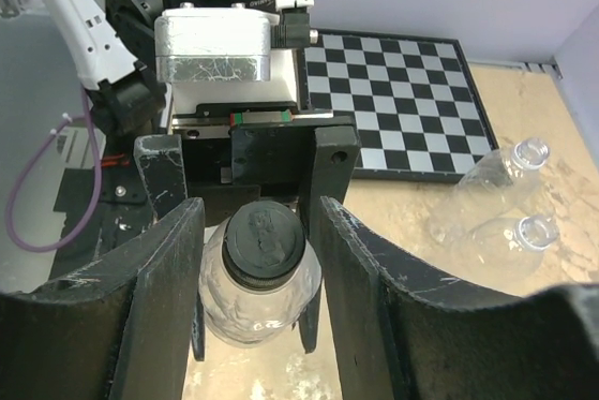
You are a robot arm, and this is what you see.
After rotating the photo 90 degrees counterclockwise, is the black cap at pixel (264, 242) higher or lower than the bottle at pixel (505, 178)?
lower

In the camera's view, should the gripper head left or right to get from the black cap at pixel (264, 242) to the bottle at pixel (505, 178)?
right

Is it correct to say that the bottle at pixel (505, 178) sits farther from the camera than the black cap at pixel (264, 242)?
yes

